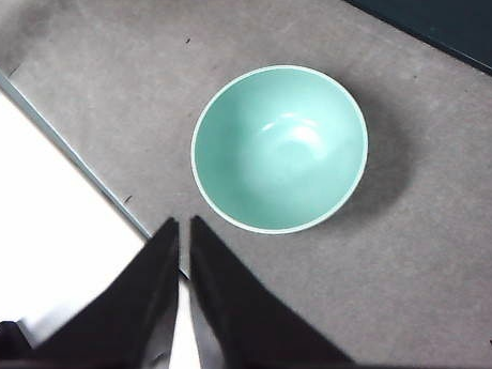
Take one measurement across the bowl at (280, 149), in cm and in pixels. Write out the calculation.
True span ≈ 11.8 cm
Edges: (191, 149), (367, 149)
Span in pixels = 367 - 191 = 176 px
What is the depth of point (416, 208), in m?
0.327
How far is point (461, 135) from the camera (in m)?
0.332
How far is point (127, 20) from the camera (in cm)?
49.9
